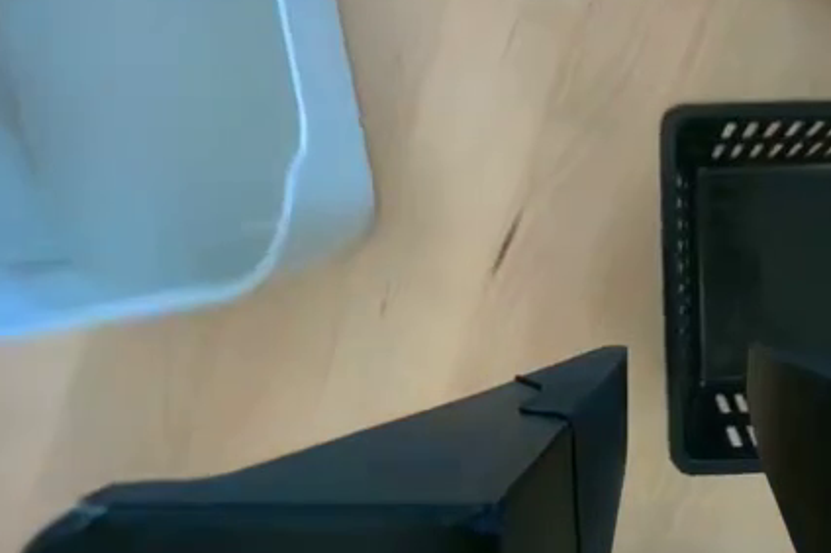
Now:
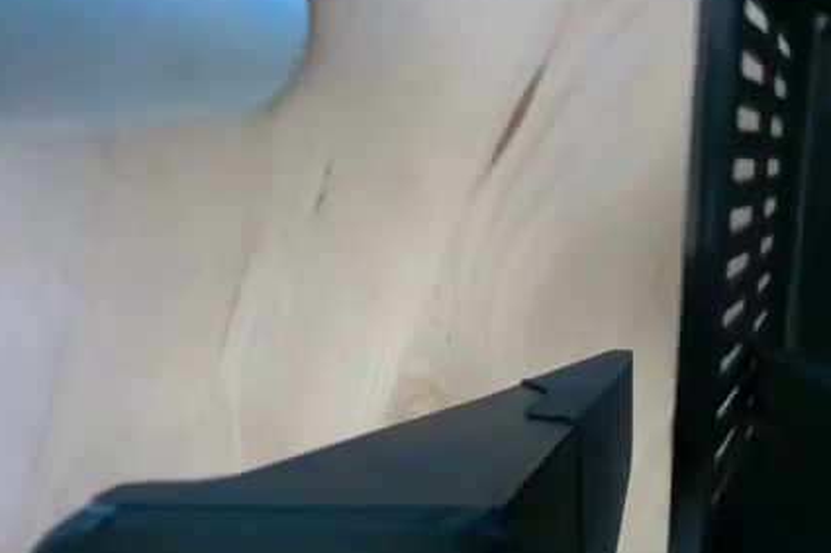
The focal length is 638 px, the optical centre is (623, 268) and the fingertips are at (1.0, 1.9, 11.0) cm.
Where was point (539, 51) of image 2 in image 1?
[519, 202]
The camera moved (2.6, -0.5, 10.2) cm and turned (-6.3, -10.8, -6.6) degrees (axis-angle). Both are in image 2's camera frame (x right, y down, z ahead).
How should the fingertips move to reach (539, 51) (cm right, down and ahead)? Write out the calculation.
In image 1: (519, 202)
Lens distortion: small
Without the rotation = (519, 202) rotated by (6.3, 10.8, 6.6) degrees = (652, 126)
Disparity in x = 652 − 539 = 113 px
Pixels from centre = 652 − 623 = 29 px
Depth = (focal length × move right − pixels from centre × move ahead) ÷ disparity = (638 × 2.6 − 29 × 10.2) ÷ 113 = (1658.8 − 295.8) ÷ 113 = 1363 ÷ 113 = 12.1 cm
Right of the camera = (x − centre x) × depth ÷ focal length = (539 − 623) × 12.1 ÷ 638 = -1.6 cm
Down from the camera = (y − centre y) × depth ÷ focal length = (51 − 268) × 12.1 ÷ 638 = -4.1 cm
Offset = (right, down, depth) − fingertips = (-1.6, -4.1, 12.1) − (1.0, 1.9, 11.0) = (-2.6, -6.0, 1.1) cm
Would closing now pinch that exact spot? no
